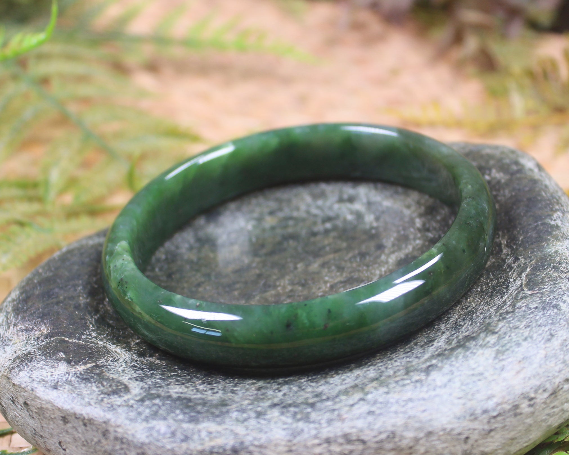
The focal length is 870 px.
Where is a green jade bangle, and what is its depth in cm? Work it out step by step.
Location: (321, 314)
Endpoints: (105, 285), (494, 211)
Apparent size = √((494 − 105)² + (285 − 211)²) = 396 px
Physical size ≈ 7.4 cm
Depth = focal length × physical size ÷ apparent size = 870 × 7.4 ÷ 396 = 16.3 cm
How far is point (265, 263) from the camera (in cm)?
18.5
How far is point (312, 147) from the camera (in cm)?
19.7
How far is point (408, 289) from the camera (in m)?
0.153
